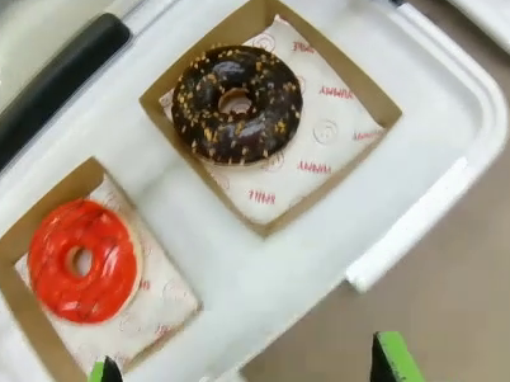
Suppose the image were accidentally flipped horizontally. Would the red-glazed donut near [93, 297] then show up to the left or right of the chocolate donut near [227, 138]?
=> Right
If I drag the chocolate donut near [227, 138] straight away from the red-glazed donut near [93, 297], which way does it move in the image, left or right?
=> Right
